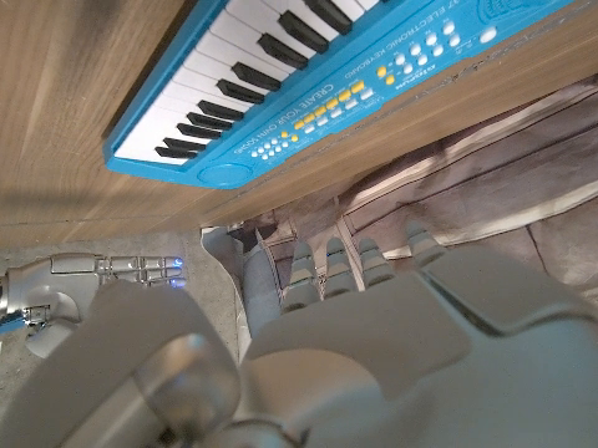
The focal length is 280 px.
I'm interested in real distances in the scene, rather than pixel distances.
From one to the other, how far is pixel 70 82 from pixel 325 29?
196mm

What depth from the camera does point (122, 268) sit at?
1.362 feet

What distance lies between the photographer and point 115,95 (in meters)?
0.246

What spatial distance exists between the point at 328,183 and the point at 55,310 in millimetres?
588

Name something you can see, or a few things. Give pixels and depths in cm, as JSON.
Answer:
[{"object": "piano", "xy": [293, 86], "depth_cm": 20.7}]

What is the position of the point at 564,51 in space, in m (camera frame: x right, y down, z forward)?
(0.337, -0.200, 0.340)

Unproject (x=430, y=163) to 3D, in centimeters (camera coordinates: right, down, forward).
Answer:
(30.1, -12.7, 62.6)

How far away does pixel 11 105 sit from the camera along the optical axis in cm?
23.4

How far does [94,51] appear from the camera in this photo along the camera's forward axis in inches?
7.86

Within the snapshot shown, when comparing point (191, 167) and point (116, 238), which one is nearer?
point (191, 167)

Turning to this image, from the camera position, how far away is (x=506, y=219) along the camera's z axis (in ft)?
1.798

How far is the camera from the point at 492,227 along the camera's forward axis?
0.566 meters

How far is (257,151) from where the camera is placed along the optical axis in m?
0.294

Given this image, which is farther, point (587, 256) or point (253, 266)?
point (253, 266)

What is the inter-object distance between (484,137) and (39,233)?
0.936 meters

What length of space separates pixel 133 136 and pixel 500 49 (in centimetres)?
38.4

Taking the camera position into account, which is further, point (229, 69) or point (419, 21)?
point (229, 69)

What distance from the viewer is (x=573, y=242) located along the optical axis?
48.4cm
